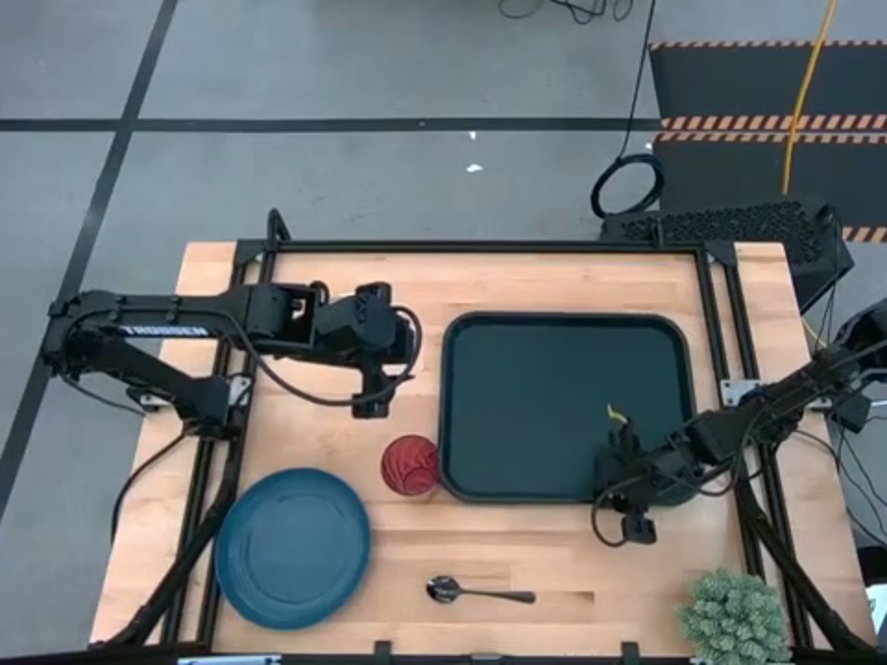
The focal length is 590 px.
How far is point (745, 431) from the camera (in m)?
0.756
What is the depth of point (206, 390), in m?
0.898
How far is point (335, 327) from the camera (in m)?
0.654
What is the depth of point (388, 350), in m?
0.730
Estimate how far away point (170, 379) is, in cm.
83.2
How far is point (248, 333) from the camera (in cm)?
62.5
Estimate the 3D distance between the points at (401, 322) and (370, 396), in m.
0.108
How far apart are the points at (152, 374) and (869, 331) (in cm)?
91.7
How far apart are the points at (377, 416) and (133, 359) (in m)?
0.330
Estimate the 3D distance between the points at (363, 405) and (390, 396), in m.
0.037
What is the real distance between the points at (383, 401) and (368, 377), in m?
0.041
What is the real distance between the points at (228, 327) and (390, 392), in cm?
22.5
